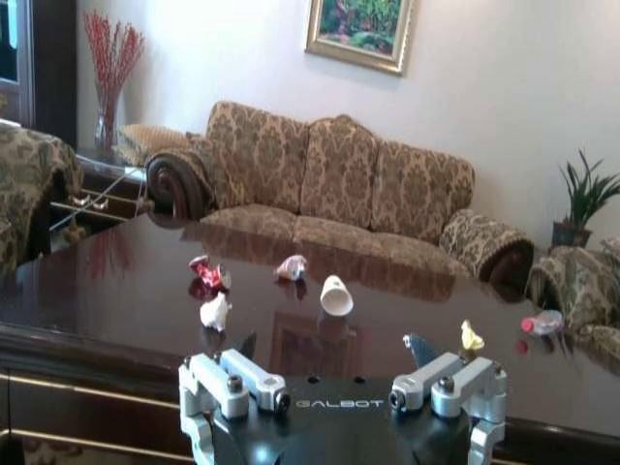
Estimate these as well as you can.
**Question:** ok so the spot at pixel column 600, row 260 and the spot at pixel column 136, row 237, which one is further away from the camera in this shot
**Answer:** The spot at pixel column 600, row 260

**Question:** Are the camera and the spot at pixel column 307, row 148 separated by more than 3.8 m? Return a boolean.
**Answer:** False

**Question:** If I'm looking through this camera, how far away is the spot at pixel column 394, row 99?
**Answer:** 2.61 m

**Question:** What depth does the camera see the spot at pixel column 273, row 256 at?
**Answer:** 1.18 m

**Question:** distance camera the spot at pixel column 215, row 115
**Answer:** 2.33 m

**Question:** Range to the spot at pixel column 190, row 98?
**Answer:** 2.60 m

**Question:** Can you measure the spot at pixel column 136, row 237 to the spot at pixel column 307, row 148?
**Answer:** 1.52 m

